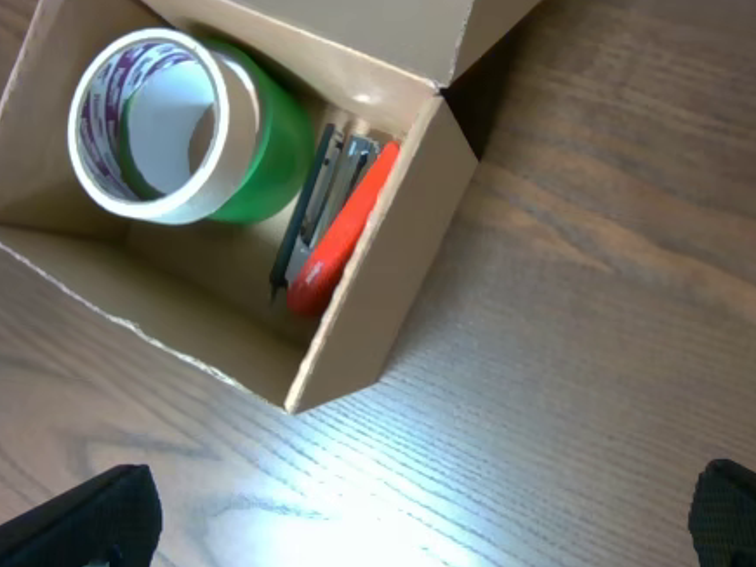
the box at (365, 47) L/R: Left
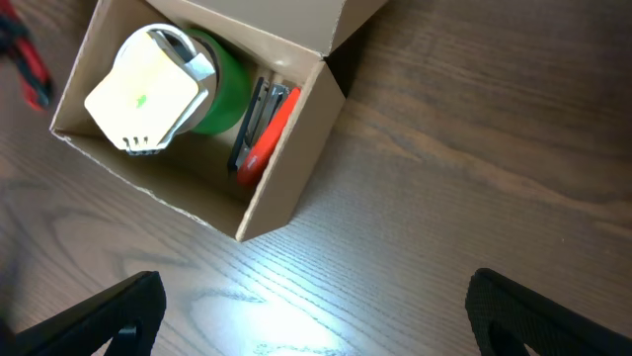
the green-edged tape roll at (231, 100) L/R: Left
